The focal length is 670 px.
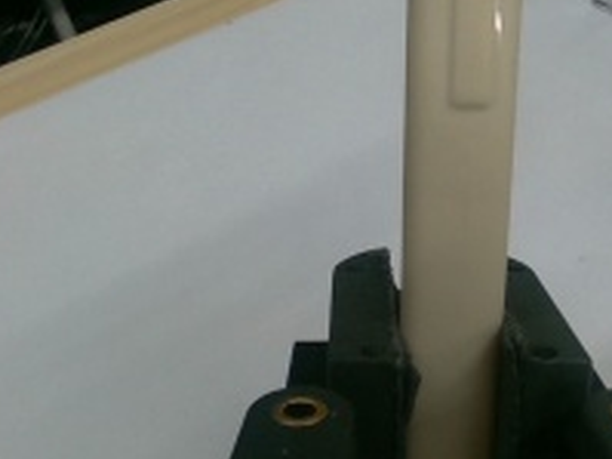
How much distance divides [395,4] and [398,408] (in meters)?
0.332

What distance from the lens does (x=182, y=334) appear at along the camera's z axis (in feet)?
0.764

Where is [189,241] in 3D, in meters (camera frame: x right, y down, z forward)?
(-0.045, 0.005, 0.265)

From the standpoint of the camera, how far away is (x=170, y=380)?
0.722ft

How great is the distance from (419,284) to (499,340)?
0.012m

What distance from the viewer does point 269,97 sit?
0.327 m

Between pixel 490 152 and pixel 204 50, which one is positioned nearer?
pixel 490 152

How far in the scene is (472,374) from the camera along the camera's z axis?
81 millimetres

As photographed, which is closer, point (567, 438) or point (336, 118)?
point (567, 438)

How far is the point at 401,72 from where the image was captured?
32.6 centimetres

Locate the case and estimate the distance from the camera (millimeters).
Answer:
(462, 127), 76 millimeters

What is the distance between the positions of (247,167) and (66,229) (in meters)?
0.078

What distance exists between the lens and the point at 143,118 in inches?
12.94

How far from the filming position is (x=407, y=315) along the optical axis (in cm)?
8.2

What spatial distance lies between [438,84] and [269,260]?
0.591 ft

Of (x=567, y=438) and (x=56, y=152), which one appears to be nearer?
(x=567, y=438)

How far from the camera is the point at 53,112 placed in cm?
34.4

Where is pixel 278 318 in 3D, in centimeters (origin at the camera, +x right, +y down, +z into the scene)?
(-0.9, 3.1, 23.1)
